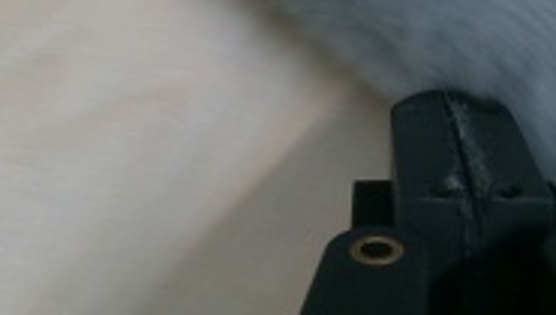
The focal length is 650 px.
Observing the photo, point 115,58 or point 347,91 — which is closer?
point 347,91

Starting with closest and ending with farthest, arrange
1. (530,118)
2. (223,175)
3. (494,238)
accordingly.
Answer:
1. (494,238)
2. (530,118)
3. (223,175)

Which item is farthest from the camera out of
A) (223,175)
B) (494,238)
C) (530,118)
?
(223,175)

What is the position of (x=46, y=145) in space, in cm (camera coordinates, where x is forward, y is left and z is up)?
(12.4, 4.0, 0.3)

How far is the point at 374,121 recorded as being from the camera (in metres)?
0.10

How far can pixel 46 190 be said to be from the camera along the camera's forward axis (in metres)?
0.12

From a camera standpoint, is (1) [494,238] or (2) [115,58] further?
(2) [115,58]

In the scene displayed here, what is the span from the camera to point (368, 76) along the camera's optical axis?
103 mm

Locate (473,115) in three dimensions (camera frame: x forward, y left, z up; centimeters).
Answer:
(9.5, -2.9, 0.6)

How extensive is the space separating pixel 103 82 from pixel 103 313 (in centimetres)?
4.1

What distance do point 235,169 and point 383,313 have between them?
0.204ft

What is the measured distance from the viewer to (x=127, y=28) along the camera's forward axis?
12.6 centimetres

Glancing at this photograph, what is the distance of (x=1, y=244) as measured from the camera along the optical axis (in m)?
0.12

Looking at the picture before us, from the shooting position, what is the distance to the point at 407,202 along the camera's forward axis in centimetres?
7.8

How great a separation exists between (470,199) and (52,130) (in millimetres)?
79

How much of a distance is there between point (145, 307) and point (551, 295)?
0.242 feet

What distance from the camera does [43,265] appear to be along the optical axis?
0.12 m

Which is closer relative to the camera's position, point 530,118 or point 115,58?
point 530,118

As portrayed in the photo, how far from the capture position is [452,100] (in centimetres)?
10.0

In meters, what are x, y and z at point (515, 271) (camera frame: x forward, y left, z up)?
(0.076, -0.029, -0.014)

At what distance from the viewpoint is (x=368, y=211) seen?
8.7cm

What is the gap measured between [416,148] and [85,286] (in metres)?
0.06
